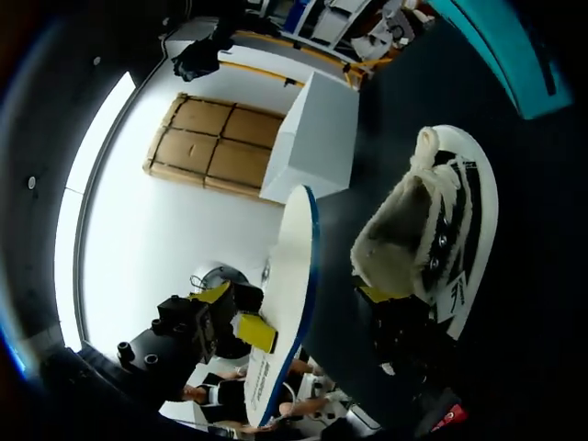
### Figure out whether the spot at pixel x=325, y=344 or the spot at pixel x=268, y=109 is nearer the camera.
the spot at pixel x=325, y=344

### Which one is deeper in the image, the spot at pixel x=158, y=291 or the spot at pixel x=296, y=58?
the spot at pixel x=296, y=58

### Which of the spot at pixel x=157, y=202 and the spot at pixel x=378, y=142 is at the greater distance from the camera?
the spot at pixel x=157, y=202

### Quick one: depth of the spot at pixel x=446, y=265?
~0.10 m

### distance the spot at pixel x=296, y=58 and the spot at pixel x=158, y=291
~2.61 m

